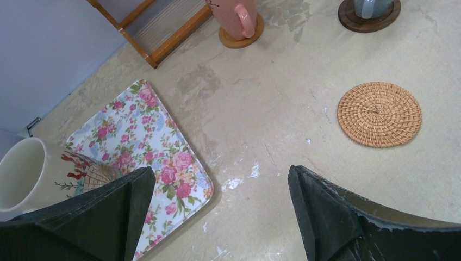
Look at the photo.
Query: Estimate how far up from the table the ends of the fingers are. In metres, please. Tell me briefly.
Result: The tips are 0.191 meters up.
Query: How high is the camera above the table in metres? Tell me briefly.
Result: It's 0.328 meters up.
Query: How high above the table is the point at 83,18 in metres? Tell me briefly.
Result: It's 0.080 meters up.
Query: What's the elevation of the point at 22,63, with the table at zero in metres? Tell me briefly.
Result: Its height is 0.092 meters.
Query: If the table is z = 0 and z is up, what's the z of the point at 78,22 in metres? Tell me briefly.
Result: It's 0.081 meters up.
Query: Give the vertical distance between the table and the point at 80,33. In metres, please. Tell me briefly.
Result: It's 0.064 meters up.
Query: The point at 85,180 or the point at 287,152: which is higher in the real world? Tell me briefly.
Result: The point at 85,180 is higher.
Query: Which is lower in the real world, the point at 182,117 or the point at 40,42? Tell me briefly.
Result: It's the point at 182,117.
